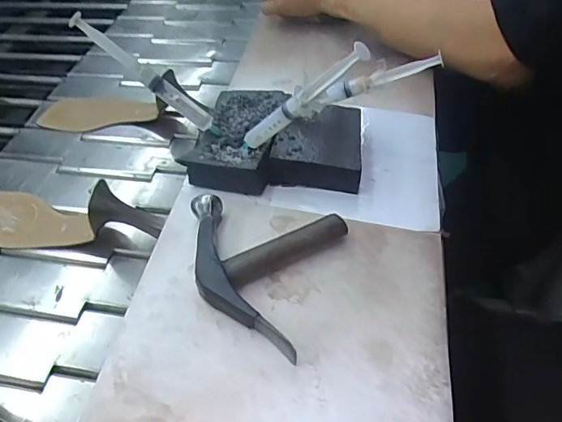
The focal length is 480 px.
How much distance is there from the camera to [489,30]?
51.8 cm

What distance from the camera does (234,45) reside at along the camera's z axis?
82.8cm

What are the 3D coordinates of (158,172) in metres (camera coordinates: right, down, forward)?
(-0.150, -0.047, 0.593)

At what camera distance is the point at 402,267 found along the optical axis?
1.335 feet

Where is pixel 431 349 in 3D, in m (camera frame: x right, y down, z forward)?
(0.111, 0.102, 0.355)

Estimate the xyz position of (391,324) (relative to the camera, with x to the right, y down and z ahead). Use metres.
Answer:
(0.085, 0.087, 0.372)

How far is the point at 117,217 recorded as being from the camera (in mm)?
488

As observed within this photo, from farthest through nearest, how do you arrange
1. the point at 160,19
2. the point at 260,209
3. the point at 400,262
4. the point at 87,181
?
the point at 160,19
the point at 87,181
the point at 260,209
the point at 400,262

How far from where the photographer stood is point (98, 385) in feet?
1.163

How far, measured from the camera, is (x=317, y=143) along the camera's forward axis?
471mm

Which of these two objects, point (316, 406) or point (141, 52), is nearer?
point (316, 406)

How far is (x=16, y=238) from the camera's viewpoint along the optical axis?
527 mm

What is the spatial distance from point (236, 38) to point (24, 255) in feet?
1.723

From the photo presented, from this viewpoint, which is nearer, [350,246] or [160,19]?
[350,246]

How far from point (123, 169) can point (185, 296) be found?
260 mm

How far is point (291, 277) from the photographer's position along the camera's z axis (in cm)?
40.3

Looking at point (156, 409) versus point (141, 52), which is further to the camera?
point (141, 52)

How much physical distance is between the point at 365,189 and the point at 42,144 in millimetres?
443

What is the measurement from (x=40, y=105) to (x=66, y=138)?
118 mm

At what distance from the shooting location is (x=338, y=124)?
491 millimetres

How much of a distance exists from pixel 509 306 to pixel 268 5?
0.835m

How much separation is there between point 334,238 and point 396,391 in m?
0.136

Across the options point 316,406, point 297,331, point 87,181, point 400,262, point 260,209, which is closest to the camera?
point 316,406
